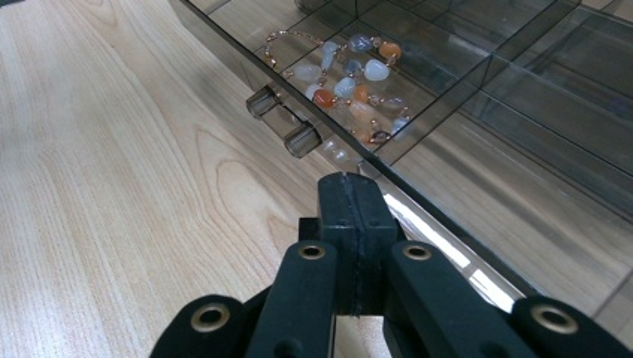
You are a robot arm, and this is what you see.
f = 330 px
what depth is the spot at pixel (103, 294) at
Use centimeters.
That's 13.1 centimeters.

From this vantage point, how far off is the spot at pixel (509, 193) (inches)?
It's about 5.5 inches away.

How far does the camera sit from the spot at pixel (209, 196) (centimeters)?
Looks like 15.2 centimeters.

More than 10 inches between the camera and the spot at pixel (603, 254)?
No

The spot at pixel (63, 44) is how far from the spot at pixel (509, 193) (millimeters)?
Just about 303 millimeters.

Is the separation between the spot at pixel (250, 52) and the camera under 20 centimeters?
Yes

